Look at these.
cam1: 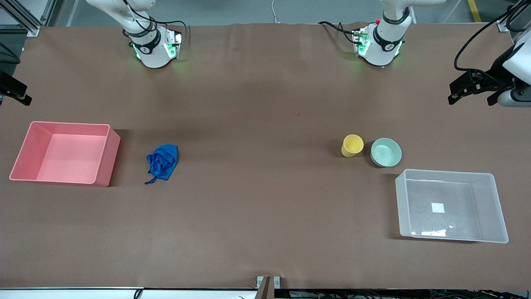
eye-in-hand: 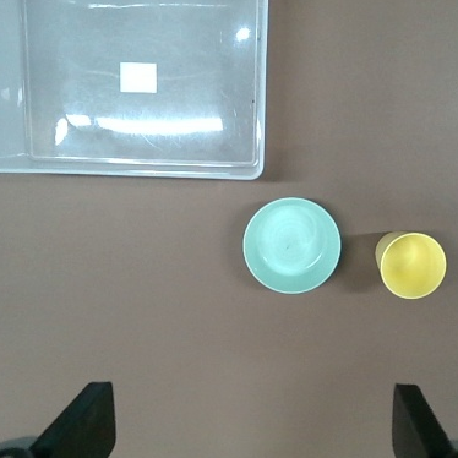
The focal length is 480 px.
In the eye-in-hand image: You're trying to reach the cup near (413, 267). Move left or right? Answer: right
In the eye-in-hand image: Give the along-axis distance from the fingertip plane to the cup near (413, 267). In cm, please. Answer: approx. 41.7 centimeters
